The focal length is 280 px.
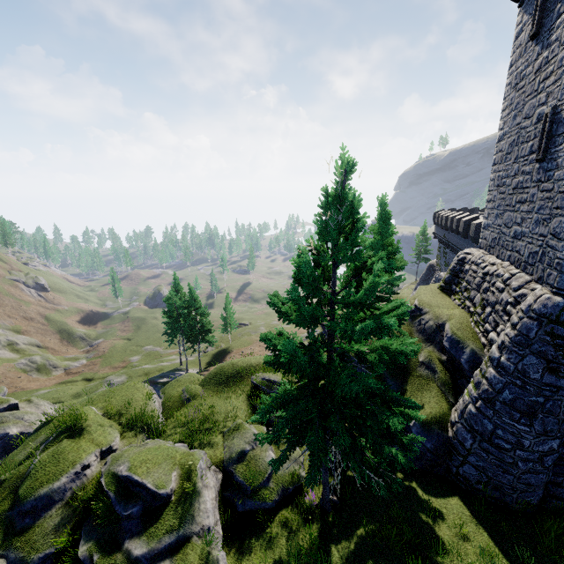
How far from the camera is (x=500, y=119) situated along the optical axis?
642 inches

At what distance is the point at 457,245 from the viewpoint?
102 feet

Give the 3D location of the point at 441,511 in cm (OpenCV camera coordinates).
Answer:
(591, 848, 1041)

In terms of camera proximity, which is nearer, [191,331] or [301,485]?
[301,485]

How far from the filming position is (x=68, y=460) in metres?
11.2

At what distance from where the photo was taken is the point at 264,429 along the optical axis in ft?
46.6

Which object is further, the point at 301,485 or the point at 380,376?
the point at 380,376

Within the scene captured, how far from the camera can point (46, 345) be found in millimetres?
62875

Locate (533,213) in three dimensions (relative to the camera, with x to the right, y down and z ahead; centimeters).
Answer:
(1069, -290, 1198)

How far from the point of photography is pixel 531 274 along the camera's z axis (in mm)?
11766

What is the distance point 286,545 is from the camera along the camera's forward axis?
9.81 metres

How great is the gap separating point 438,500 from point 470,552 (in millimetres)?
1890

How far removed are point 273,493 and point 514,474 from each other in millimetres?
8940

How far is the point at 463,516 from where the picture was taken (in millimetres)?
10164

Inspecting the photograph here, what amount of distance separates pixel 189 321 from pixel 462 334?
119 feet

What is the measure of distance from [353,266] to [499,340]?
7.28 meters

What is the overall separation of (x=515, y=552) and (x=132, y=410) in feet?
56.0

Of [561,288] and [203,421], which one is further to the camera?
[203,421]

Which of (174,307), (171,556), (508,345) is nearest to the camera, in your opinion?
(171,556)

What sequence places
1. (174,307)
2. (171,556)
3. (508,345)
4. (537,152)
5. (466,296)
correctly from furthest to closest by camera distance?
(174,307), (466,296), (537,152), (508,345), (171,556)

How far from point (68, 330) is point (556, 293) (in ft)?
283

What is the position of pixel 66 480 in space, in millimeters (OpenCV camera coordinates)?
(-8124, 7493, 10633)

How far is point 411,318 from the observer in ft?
60.0
